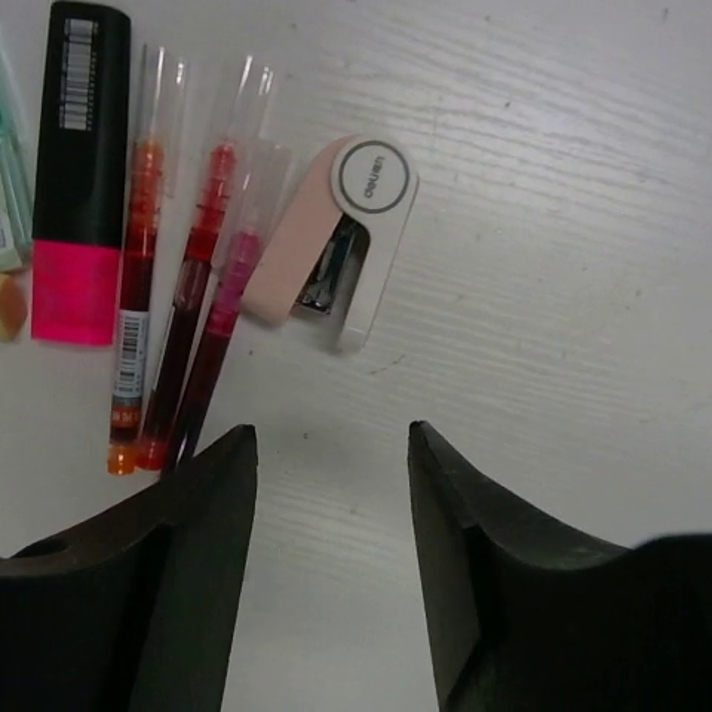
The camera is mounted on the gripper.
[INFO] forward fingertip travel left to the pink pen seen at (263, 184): 0.09 m
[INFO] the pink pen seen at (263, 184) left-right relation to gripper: left
